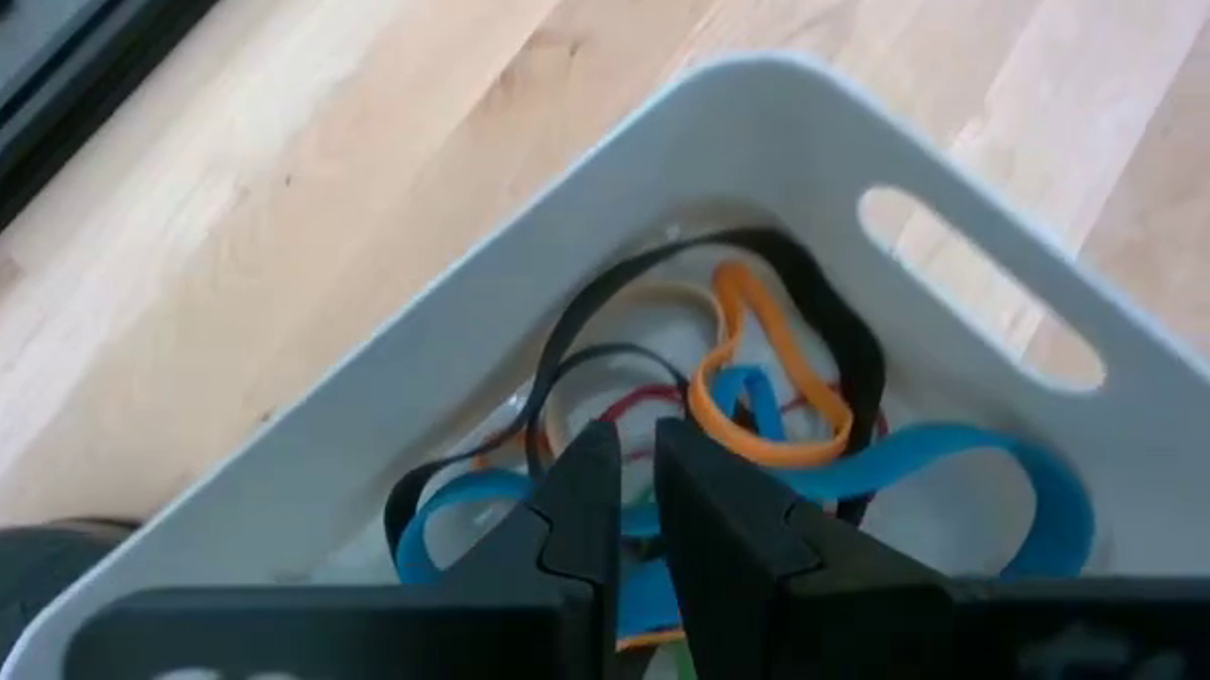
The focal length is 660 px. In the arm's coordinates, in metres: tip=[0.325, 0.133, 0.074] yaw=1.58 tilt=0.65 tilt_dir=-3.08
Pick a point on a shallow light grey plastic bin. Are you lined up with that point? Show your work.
Shallow light grey plastic bin: at (759, 144)
Spot straight below the gripper: (619, 474)
Offset right in the picture: about 0.032 m
Offset up in the picture: about 0.068 m
Picture right, in the arm's axes = (cos(yaw), sin(yaw)) = (cos(1.58), sin(1.58)) = (-0.009, 1.000)
Picture up, in the arm's axes = (-sin(yaw), cos(yaw)) = (-1.000, -0.009)
Move = offset right * picture right + offset up * picture up = 0.032 * (-0.009, 1.000) + 0.068 * (-1.000, -0.009) = (-0.068, 0.031) m
New position = tip + move = (0.325, 0.133) + (-0.068, 0.031) = (0.257, 0.164) m
Length of the move = sqrt((-0.068)^2 + 0.031^2) = 0.075 m
Lined up (within 0.02 m)? 0.075 >= 0.02, so no
